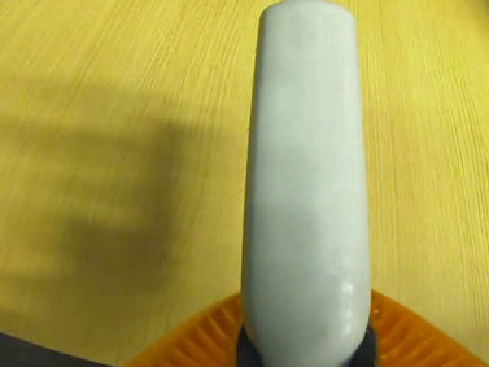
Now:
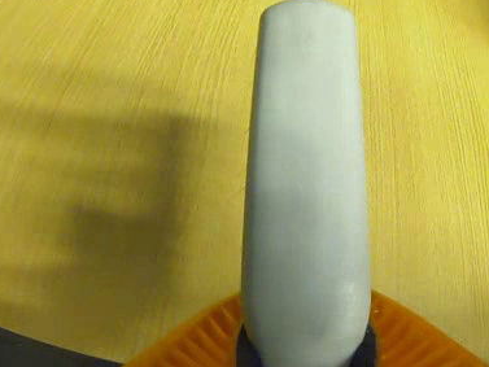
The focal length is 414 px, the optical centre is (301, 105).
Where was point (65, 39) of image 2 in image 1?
[69, 51]
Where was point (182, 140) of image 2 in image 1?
[185, 149]
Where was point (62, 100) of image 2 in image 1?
[67, 110]
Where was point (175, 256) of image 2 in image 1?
[179, 262]
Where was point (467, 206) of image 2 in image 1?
[465, 213]
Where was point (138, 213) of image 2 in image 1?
[139, 221]
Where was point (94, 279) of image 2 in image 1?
[98, 285]
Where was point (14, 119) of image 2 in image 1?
[19, 129]
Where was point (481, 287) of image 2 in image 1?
[480, 292]
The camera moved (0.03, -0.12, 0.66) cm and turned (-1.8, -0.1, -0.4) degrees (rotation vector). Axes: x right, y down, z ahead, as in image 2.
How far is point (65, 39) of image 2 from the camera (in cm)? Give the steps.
In image 1: (69, 51)
Lens distortion: too large to triangulate
Estimated depth ≈ 29.0 cm
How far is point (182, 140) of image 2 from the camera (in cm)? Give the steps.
In image 1: (185, 149)
Lens distortion: too large to triangulate
Estimated depth ≈ 27.3 cm
